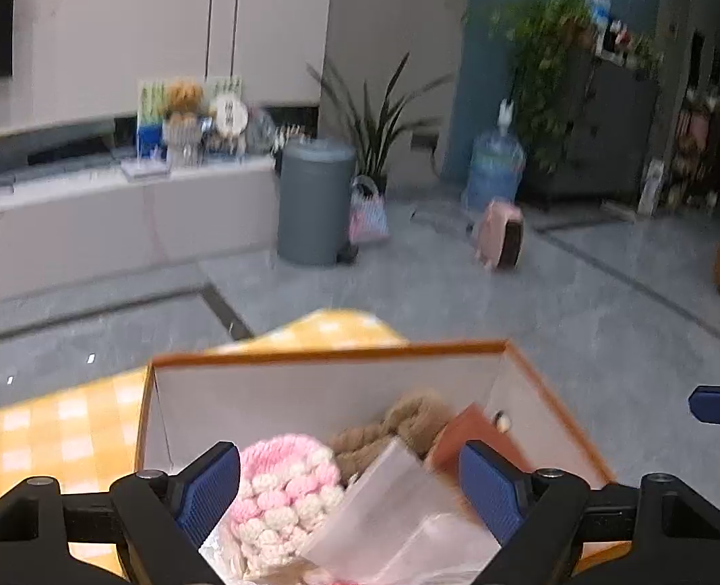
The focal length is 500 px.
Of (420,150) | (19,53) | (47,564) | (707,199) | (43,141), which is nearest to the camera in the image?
(47,564)

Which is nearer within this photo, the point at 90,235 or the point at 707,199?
the point at 90,235

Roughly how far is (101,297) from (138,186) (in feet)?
1.219

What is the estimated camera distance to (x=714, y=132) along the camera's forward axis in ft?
13.290

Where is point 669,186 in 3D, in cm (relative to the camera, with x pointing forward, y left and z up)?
(347.1, -251.3, 91.1)

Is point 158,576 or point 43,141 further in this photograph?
point 43,141

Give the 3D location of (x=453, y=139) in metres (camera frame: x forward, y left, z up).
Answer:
(2.497, -0.483, 0.796)

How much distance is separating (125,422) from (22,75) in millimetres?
1504

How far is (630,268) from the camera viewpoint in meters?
2.117

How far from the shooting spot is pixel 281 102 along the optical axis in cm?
190.4

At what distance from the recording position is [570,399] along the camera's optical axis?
1.204m

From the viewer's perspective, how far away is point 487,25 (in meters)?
2.262

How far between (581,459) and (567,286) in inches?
64.94

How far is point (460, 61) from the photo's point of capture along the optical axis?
2294 millimetres

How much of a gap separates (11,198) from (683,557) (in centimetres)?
173.2

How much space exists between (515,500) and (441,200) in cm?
256.8

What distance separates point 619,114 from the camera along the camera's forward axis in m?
2.693

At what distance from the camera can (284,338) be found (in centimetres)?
59.3

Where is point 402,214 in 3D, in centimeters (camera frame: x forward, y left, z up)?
(233.6, -19.7, 36.6)

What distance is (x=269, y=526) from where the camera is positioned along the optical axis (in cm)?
27.7

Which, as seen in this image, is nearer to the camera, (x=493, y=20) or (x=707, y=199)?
(x=493, y=20)

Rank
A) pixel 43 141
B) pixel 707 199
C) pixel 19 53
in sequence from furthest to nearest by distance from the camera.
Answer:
pixel 707 199, pixel 43 141, pixel 19 53

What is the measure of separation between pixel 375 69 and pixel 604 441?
68.91 inches
